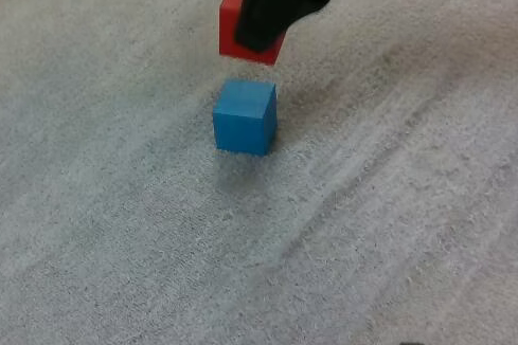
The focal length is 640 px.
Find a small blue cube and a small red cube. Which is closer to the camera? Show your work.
Small blue cube: at (244, 117), depth ≈ 46.8 cm
Small red cube: at (233, 14), depth ≈ 39.7 cm
Compare the depths: 39.7 < 46.8
Answer: small red cube
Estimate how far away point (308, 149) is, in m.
0.492
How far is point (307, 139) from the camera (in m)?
0.499
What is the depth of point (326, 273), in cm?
42.3
